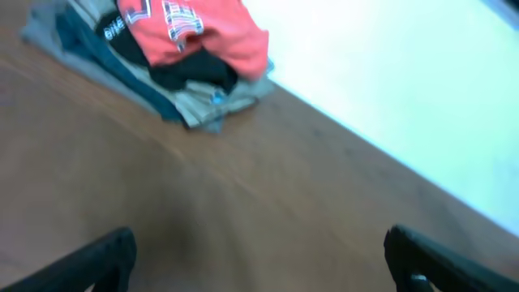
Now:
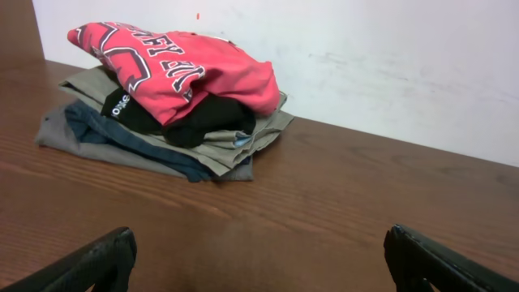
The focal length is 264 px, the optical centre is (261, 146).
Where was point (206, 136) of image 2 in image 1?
[188, 86]
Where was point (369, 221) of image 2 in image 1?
[302, 197]
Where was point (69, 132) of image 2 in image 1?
[56, 38]
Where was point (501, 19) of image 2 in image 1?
[479, 63]
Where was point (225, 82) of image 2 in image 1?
[220, 43]
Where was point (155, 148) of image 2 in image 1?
[138, 81]
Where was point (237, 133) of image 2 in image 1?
[216, 92]
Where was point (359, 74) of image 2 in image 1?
[347, 66]
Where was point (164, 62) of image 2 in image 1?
[166, 3]
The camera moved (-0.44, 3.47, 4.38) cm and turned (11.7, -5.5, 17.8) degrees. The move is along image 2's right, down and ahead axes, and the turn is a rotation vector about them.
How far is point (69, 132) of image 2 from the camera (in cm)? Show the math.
In image 1: (56, 38)
Lens distortion: small
Corrected for the turn = (56, 38) rotated by (-11.7, 5.5, -17.8) degrees = (87, 157)
Shift in y = 157 - 132 = 25 px
Pixels from centre = 157 - 146 = 11 px
Depth = (focal length * move down - pixels from centre * move ahead) / shift = (264 * 3.47 - 11 * 4.38) / 25 = (916.08 - 48.18) / 25 = 867.9 / 25 = 34.7 cm
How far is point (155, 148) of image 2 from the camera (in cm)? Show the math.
In image 1: (138, 81)
Lens distortion: small
Corrected for the turn = (138, 81) rotated by (-11.7, 5.5, -17.8) degrees = (164, 171)
Shift in y = 171 - 148 = 23 px
Pixels from centre = 171 - 146 = 25 px
Depth = (focal length * move down - pixels from centre * move ahead) / shift = (264 * 3.47 - 25 * 4.38) / 23 = (916.08 - 109.5) / 23 = 806.58 / 23 = 35.1 cm
